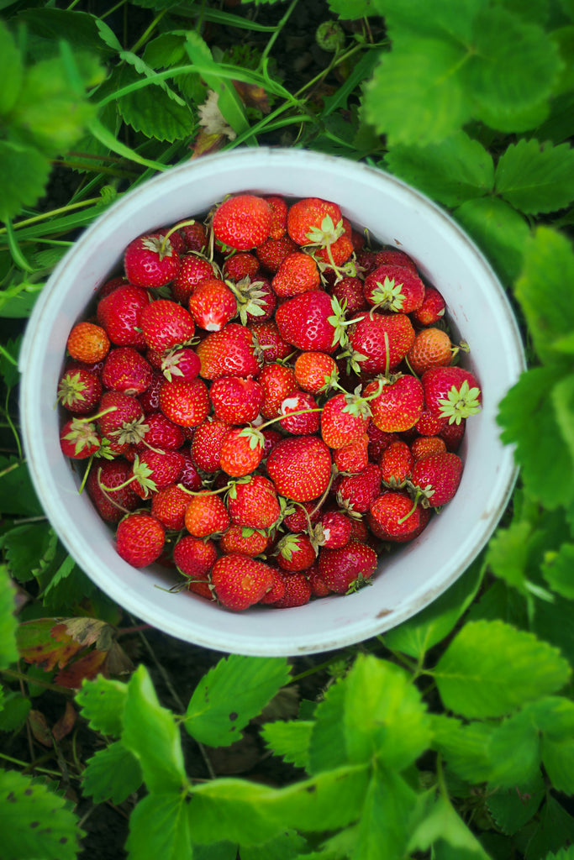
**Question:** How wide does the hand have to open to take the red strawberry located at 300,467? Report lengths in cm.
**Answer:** About 3.3 cm.

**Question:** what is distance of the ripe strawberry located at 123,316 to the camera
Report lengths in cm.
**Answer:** About 42.0 cm.

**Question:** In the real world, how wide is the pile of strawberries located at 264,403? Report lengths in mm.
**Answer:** About 209 mm.

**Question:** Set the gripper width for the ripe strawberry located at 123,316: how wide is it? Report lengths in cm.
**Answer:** About 3.1 cm.

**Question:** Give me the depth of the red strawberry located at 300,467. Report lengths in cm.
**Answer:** About 43.1 cm.

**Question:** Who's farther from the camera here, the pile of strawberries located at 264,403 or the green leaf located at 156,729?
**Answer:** The pile of strawberries.

